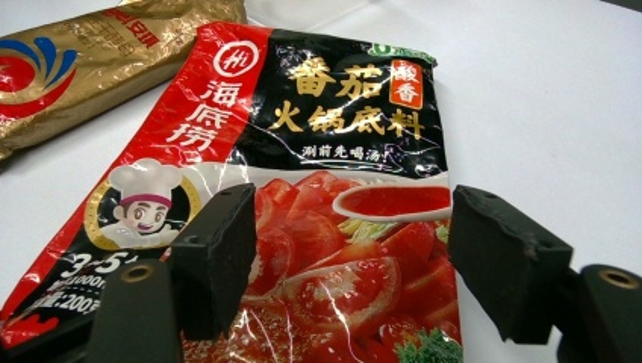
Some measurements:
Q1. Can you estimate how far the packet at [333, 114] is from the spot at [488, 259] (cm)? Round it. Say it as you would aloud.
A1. Eleven centimetres.

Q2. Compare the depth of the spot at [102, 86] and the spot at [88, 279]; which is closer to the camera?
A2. The spot at [88, 279].

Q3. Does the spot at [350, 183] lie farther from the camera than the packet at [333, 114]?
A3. No.

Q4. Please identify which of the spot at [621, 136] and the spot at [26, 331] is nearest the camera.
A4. The spot at [26, 331].

